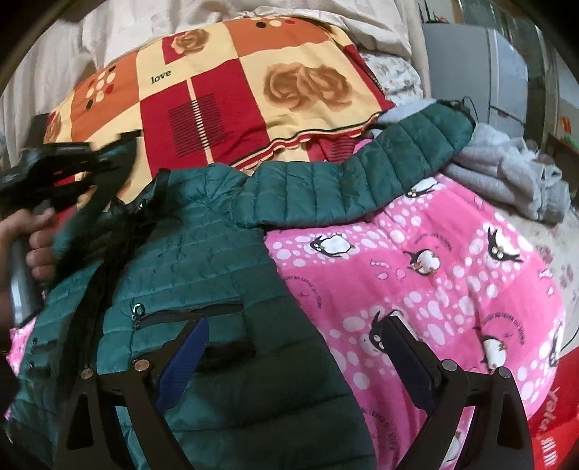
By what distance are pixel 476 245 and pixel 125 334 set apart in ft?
1.20

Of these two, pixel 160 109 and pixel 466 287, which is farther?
pixel 160 109

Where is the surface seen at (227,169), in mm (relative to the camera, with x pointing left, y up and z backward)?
(127, 172, -404)

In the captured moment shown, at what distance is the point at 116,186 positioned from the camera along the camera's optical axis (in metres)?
0.39

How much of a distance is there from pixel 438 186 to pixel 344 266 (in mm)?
167

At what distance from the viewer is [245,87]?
0.39 m

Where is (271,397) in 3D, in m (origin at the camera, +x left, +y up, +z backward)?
(0.013, -0.088, -0.120)

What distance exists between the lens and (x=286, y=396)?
120 mm

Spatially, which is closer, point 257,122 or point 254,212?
point 254,212

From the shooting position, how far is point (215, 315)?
179 mm

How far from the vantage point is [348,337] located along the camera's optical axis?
0.18 metres

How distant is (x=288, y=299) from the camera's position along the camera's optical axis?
0.19m

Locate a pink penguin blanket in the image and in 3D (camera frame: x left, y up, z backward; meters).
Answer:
[434,282], at (-0.158, -0.028, -0.211)

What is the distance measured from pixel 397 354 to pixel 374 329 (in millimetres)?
96

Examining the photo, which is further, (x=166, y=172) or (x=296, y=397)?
(x=166, y=172)

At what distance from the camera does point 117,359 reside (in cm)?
13.9

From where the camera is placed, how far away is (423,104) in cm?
35.4

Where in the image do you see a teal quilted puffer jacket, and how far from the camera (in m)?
(202, 253), 0.256 m

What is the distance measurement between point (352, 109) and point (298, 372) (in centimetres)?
47.5
